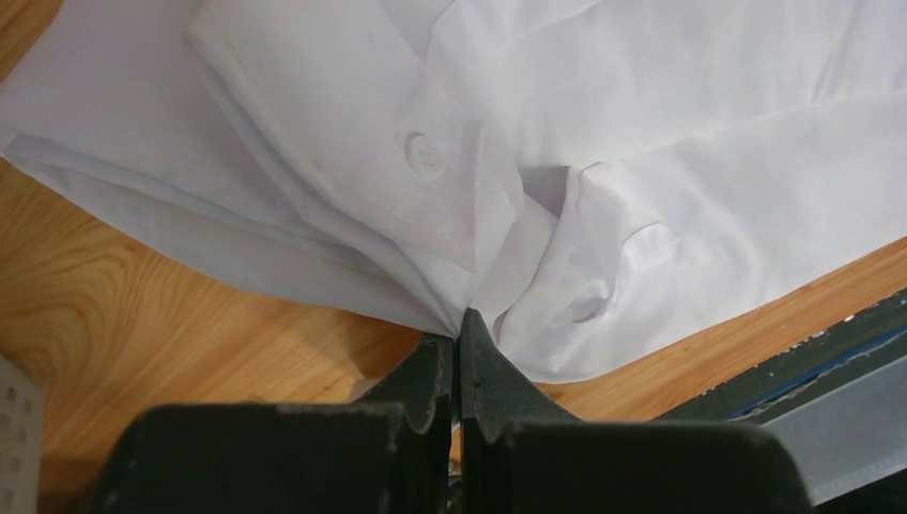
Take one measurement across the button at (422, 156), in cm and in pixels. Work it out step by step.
True size ≈ 1.5 cm
Endpoints: (410, 138), (436, 177)
Size in the image = sqrt((436 - 410)^2 + (177 - 138)^2) = 47 px
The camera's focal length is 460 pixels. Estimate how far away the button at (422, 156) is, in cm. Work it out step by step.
Depth = focal length * true size / size in the image = 460 * 1.5 / 47 = 14.7 cm
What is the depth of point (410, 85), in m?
0.15
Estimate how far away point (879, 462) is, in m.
0.63
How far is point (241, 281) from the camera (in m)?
0.15
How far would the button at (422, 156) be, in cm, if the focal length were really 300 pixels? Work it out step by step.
Depth = focal length * true size / size in the image = 300 * 1.5 / 47 = 9.6 cm
